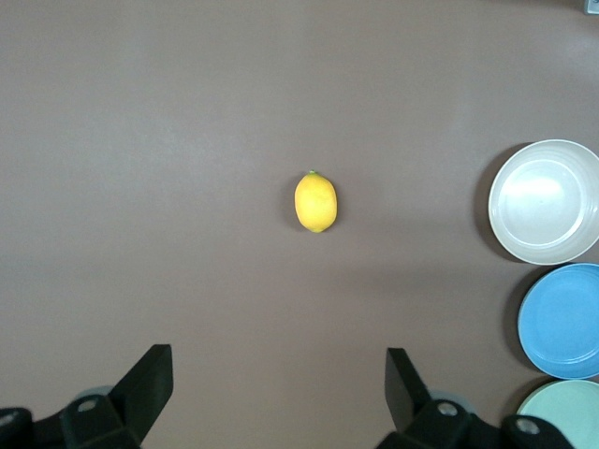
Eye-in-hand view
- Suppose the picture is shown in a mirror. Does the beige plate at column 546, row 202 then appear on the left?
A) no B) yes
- B
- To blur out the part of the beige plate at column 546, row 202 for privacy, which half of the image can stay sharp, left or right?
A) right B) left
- B
